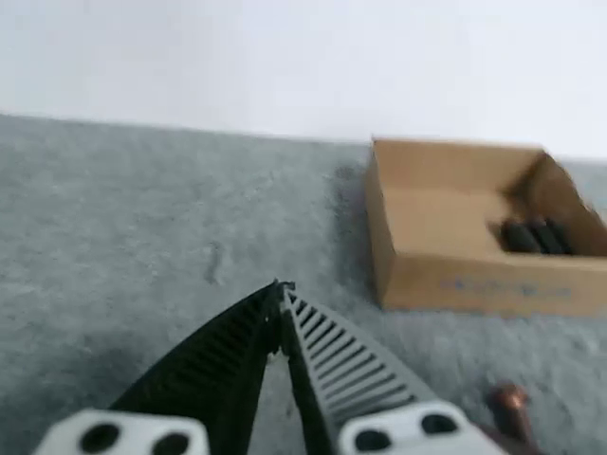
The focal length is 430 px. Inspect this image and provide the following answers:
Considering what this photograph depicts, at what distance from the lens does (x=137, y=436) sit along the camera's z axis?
0.07 metres

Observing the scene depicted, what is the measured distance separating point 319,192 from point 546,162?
0.634 ft

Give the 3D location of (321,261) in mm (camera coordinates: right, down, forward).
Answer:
(13, 26, 320)

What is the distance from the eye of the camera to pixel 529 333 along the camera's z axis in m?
0.28

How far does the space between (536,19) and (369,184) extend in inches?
8.18

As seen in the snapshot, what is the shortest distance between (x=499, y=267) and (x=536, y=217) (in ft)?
0.37

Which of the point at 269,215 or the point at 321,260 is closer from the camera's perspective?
the point at 321,260

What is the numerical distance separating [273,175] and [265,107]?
0.09 meters

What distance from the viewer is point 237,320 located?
0.355 feet

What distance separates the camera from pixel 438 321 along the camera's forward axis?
0.921 ft

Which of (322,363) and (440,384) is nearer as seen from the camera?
(322,363)

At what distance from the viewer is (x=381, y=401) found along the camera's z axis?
8.7cm

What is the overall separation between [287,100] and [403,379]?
388 mm

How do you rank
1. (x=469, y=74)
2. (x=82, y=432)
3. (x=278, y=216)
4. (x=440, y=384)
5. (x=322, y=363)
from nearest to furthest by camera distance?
(x=82, y=432)
(x=322, y=363)
(x=440, y=384)
(x=278, y=216)
(x=469, y=74)

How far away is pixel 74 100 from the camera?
0.46m

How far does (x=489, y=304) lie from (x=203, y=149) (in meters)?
0.30

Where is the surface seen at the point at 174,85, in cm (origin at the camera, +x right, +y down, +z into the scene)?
(-13.3, -14.5, 44.3)

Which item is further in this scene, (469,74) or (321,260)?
(469,74)

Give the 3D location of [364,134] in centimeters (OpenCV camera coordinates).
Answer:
(6.5, -9.9, 45.9)

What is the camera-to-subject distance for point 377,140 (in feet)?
1.19

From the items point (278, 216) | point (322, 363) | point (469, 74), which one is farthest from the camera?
point (469, 74)

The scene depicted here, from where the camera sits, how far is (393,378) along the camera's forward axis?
0.09 meters

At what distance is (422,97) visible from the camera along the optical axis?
1.403ft
